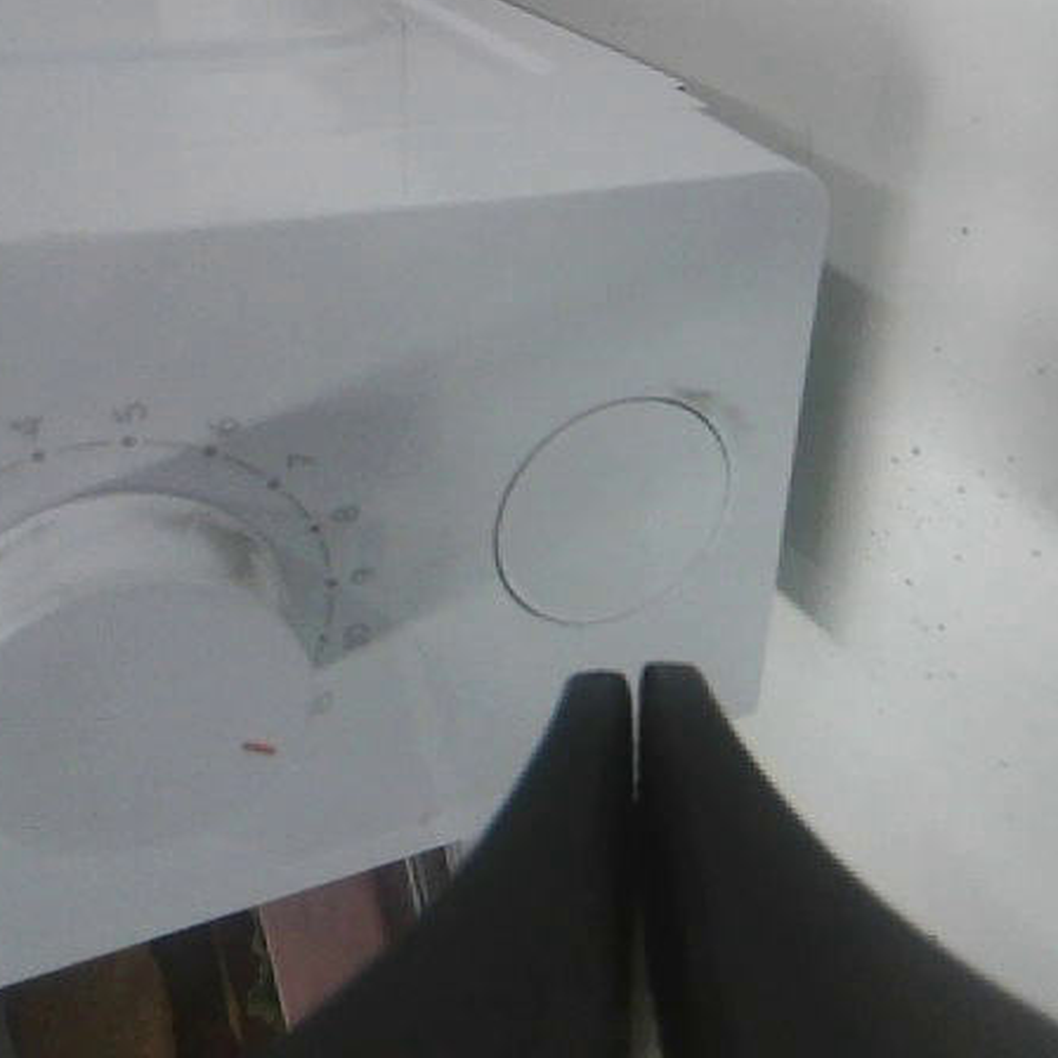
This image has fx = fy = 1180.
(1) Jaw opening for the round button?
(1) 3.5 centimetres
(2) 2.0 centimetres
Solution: 1
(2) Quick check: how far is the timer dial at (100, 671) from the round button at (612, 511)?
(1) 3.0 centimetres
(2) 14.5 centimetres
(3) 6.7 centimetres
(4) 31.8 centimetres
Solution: 3
